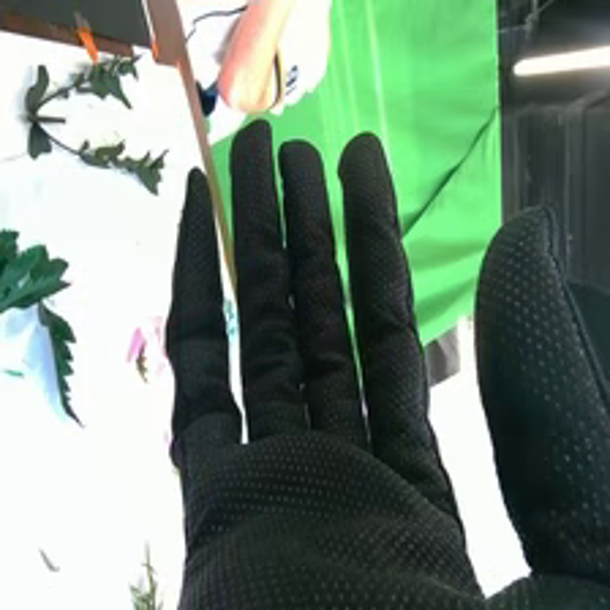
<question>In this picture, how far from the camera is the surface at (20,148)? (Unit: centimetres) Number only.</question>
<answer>15.5</answer>
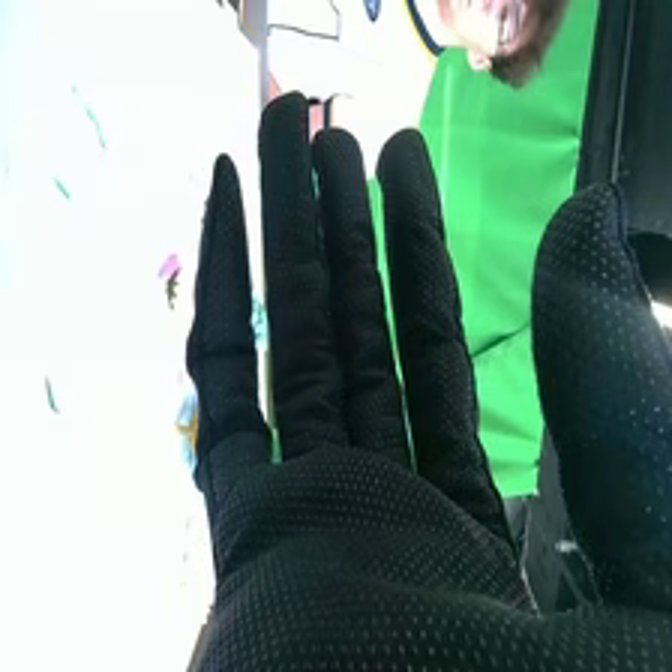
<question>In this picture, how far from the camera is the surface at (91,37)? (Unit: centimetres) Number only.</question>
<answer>15.7</answer>
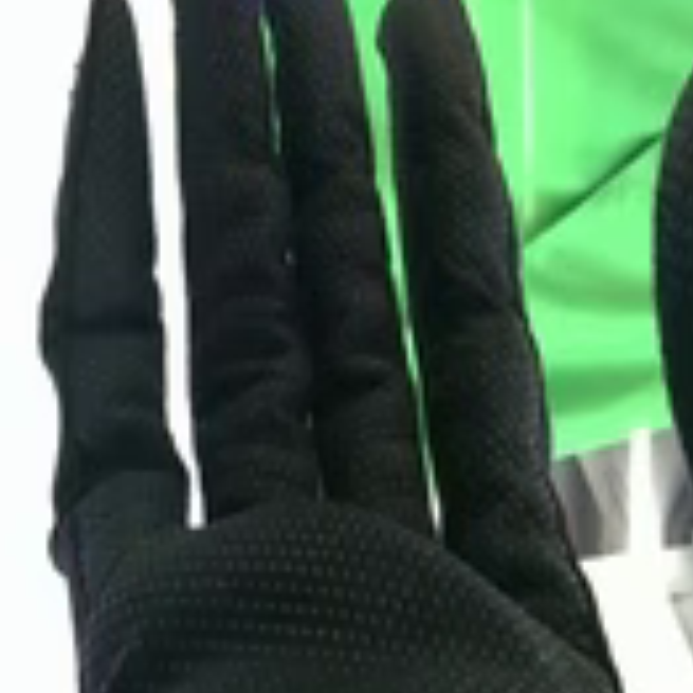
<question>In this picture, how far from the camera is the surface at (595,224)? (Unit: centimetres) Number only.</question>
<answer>147.9</answer>
